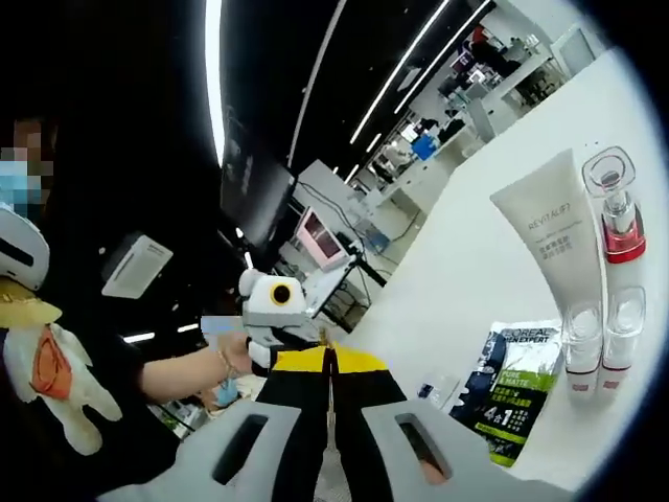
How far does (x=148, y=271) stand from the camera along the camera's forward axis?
7.342ft

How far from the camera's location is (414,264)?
639mm

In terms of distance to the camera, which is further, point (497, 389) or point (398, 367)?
point (398, 367)

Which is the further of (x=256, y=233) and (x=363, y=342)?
(x=256, y=233)

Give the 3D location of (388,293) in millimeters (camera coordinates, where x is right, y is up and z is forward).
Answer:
(171, -124, 646)

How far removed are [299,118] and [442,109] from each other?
3335 mm

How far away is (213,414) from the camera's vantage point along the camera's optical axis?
0.516 metres

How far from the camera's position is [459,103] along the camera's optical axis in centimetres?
326.7

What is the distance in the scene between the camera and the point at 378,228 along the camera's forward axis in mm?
3732

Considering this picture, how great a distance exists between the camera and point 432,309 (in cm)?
39.8

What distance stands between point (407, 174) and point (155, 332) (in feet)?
18.335

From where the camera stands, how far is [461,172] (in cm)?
87.1

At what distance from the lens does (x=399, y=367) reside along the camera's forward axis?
0.340 metres

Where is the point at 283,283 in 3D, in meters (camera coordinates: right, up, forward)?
(-0.060, -0.040, 0.270)

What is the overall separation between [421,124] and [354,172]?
2125mm

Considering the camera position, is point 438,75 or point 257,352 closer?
point 257,352

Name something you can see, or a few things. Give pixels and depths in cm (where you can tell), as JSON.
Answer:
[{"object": "red band", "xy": [628, 254]}, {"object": "black-and-green sachet pack", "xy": [513, 382]}, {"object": "white tube", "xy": [554, 242]}, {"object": "plush toy", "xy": [47, 371]}, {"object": "dark square", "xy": [429, 389], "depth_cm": 24.5}]

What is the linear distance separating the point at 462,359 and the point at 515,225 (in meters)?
0.226
